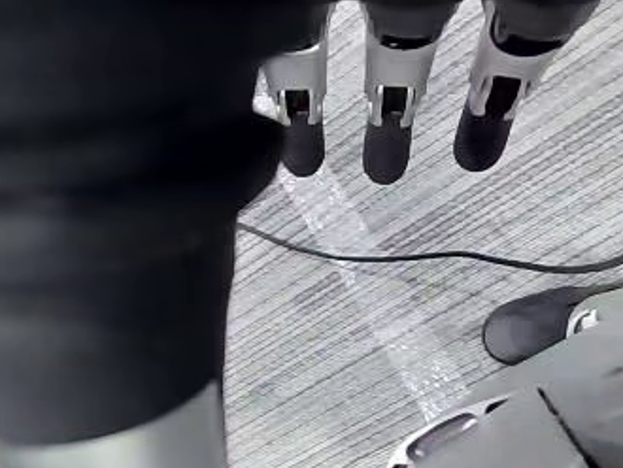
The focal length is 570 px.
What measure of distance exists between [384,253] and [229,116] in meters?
0.57

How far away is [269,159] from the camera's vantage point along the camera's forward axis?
0.07 m

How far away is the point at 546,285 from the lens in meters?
0.58

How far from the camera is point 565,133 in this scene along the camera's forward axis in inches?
23.13

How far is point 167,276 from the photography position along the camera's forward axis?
64 mm

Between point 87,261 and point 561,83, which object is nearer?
point 87,261

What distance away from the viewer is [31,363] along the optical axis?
0.212 ft

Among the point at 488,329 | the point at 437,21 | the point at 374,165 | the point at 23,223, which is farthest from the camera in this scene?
the point at 488,329

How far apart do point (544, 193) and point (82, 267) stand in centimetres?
59.0

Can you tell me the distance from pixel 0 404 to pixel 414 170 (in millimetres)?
574

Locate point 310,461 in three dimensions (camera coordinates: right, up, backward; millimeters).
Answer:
(-1, -258, -635)

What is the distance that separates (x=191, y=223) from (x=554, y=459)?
6.6 centimetres

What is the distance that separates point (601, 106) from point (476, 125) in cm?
49.8

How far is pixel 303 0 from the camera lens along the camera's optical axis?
6.2 centimetres

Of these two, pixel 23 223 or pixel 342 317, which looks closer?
pixel 23 223

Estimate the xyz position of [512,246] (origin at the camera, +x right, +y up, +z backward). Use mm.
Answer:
(204, -13, -593)

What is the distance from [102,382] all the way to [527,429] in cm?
7.8

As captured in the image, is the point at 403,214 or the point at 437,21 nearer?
the point at 437,21

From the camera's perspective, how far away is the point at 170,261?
64 millimetres

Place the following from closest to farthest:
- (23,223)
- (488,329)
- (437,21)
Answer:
(23,223), (437,21), (488,329)

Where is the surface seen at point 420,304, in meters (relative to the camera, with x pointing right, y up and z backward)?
(0.116, -0.076, -0.614)

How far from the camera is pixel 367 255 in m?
0.63

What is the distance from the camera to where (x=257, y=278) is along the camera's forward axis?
0.66 m
